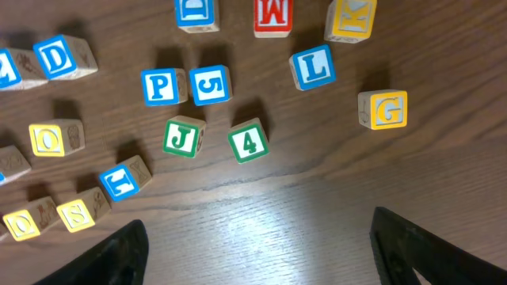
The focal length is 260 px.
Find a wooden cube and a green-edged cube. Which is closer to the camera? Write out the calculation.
Wooden cube: at (81, 210), depth: about 25.1 cm
Green-edged cube: at (185, 127), depth: about 22.6 cm
Depths: 22.6 < 25.1
Answer: green-edged cube
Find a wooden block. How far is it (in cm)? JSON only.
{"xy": [57, 134], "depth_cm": 23.4}
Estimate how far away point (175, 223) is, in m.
0.28
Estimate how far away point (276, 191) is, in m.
0.27
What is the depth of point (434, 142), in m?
0.25
